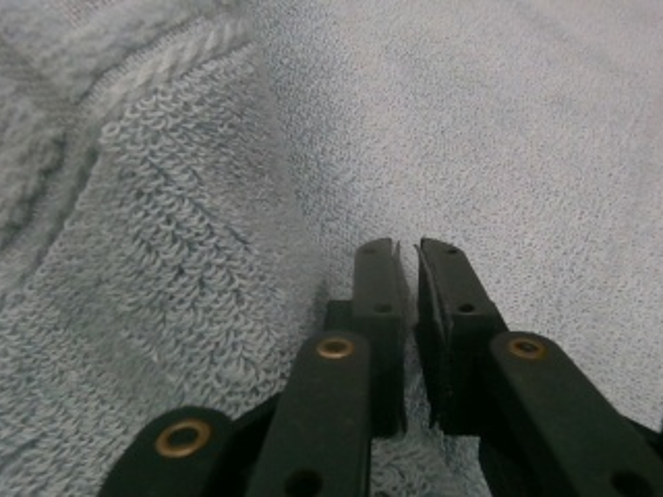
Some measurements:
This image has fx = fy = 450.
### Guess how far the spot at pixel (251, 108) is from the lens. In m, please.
Roughly 0.130 m

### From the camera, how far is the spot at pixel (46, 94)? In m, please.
Roughly 0.127 m

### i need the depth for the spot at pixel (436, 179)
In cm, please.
Roughly 16.0 cm

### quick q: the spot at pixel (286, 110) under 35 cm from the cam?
Yes

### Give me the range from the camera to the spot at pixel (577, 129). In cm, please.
Roughly 18.2 cm

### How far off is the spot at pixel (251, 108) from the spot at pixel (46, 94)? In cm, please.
Roughly 5.5 cm

